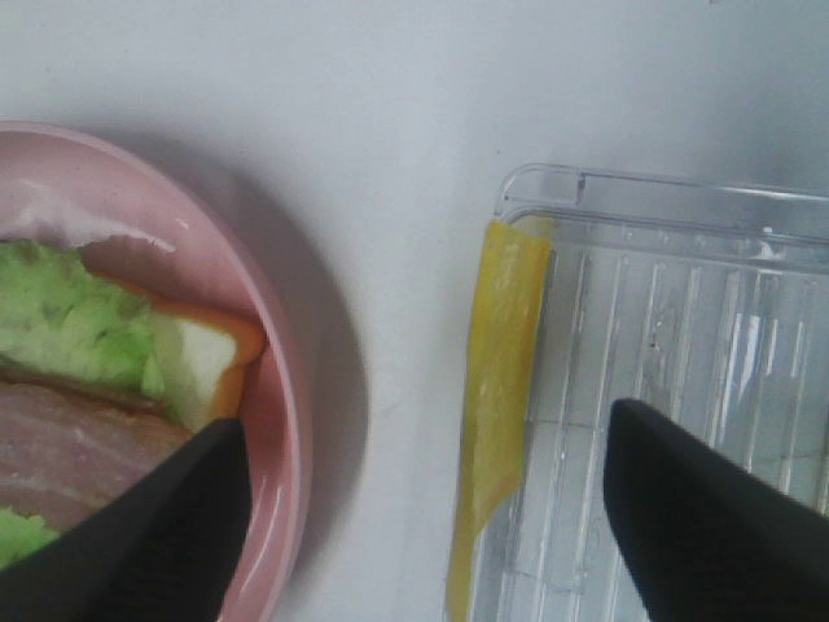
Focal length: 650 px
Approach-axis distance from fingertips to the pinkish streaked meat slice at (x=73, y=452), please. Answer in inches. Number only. 2.8
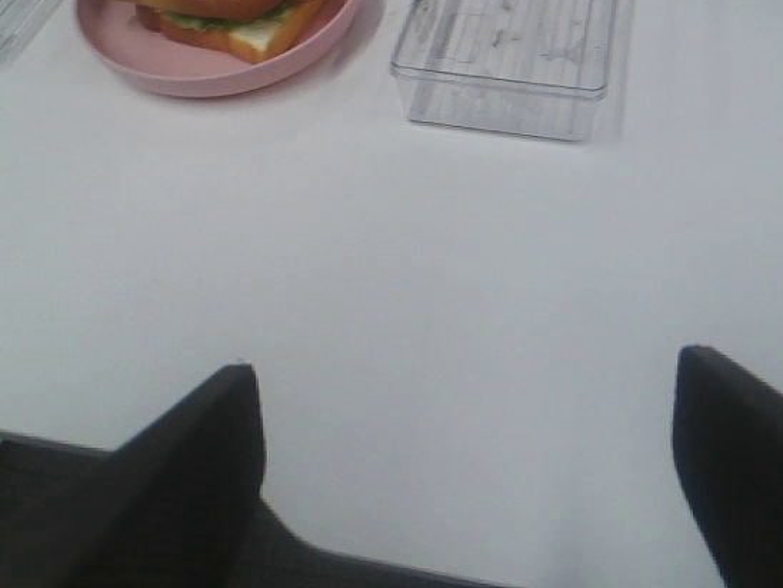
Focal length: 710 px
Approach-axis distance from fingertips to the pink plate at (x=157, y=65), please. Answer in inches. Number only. 15.8
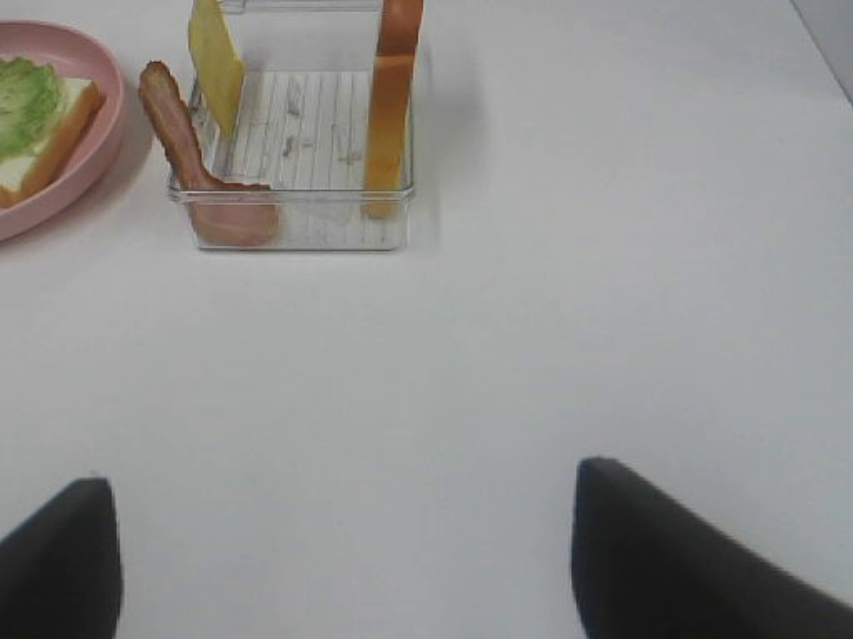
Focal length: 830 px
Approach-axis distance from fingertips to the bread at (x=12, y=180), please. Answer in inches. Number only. 15.0
